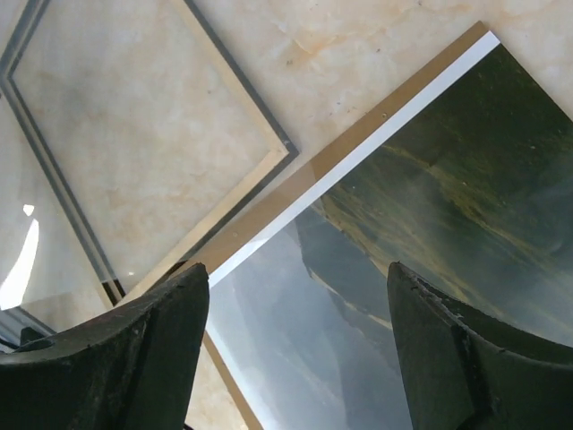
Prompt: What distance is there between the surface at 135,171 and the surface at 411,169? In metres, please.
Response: 0.340 m.

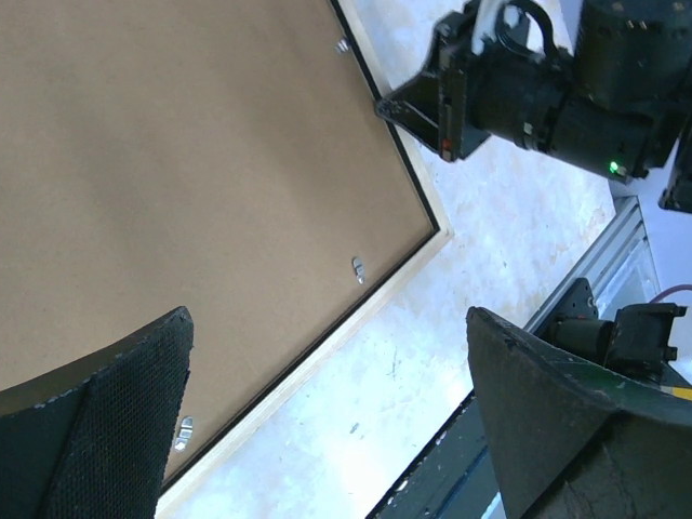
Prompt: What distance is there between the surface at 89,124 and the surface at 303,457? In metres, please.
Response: 0.288 m.

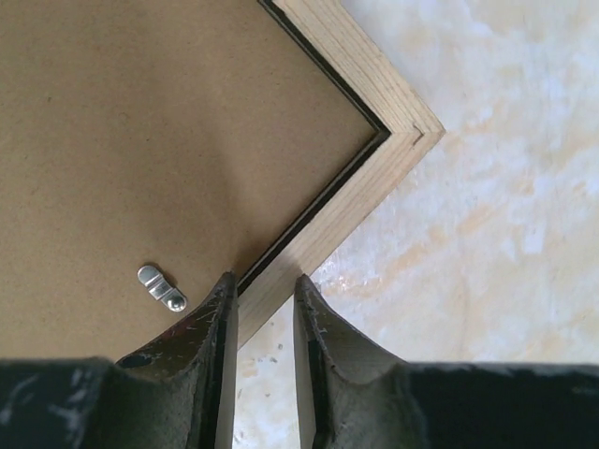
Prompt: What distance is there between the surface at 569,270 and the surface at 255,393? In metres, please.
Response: 0.164 m.

